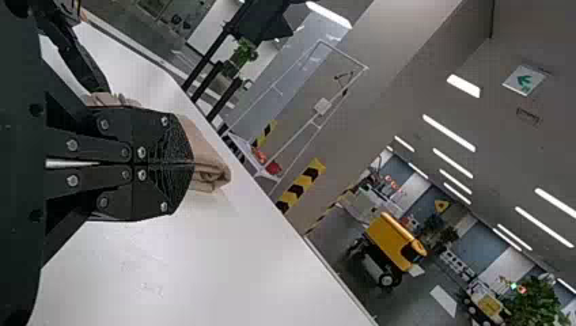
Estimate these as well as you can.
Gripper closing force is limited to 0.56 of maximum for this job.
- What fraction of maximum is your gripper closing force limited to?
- My gripper closing force is limited to 0.56 of maximum.
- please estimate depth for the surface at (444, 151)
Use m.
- 7.73 meters
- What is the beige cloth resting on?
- The white tabletop
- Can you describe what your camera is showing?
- A black gripper is at a folded beige cloth on a white table, with a tilted view of a large indoor space with ceiling lights, plants and a yellow wheeled machine behind it.
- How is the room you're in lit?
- By bright ceiling strip lights
